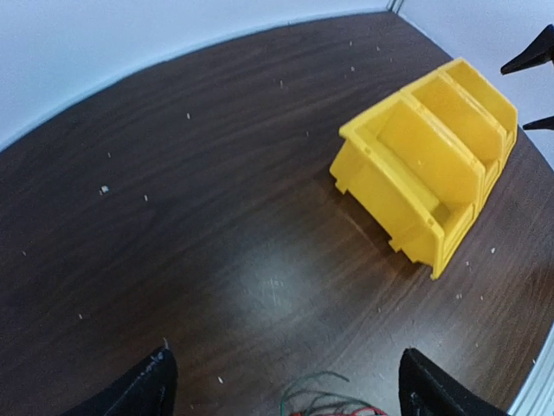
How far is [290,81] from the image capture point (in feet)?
1.303

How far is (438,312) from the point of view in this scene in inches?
11.39

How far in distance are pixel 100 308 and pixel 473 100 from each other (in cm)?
53.7

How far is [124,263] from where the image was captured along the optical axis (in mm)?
260

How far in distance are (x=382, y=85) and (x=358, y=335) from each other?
0.384 m

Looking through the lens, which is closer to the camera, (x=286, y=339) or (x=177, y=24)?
(x=286, y=339)

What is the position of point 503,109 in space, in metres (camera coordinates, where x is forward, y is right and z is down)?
(0.390, 0.386, -0.188)

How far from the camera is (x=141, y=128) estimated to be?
0.326m

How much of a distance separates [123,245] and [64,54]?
29.1cm

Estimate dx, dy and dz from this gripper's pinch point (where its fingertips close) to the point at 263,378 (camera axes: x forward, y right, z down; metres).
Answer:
(0.146, -0.020, 0.095)

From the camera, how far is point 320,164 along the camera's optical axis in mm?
342

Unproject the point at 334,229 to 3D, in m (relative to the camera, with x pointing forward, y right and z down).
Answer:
(0.311, 0.054, 0.014)

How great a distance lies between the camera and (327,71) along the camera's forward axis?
0.422m

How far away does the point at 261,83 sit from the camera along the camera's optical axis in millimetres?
386

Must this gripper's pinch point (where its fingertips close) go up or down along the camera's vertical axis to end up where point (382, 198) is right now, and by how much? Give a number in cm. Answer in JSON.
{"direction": "up", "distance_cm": 7.2}

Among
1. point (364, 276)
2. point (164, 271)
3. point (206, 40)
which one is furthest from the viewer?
point (206, 40)

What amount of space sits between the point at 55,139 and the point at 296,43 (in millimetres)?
409

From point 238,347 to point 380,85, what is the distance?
433 millimetres

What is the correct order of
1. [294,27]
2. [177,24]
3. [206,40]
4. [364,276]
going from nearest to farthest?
[364,276], [177,24], [206,40], [294,27]

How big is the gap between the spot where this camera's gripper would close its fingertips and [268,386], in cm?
17.7

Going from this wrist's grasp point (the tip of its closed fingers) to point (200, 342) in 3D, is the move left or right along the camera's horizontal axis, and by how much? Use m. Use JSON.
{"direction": "left", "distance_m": 0.078}

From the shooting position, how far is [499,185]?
391 mm

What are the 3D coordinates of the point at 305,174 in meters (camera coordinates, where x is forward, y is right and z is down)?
(0.334, 0.025, -0.048)

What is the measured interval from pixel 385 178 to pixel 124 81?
38.4 cm

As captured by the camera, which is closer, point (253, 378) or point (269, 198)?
point (253, 378)

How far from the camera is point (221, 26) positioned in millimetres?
420

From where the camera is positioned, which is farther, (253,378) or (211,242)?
(211,242)
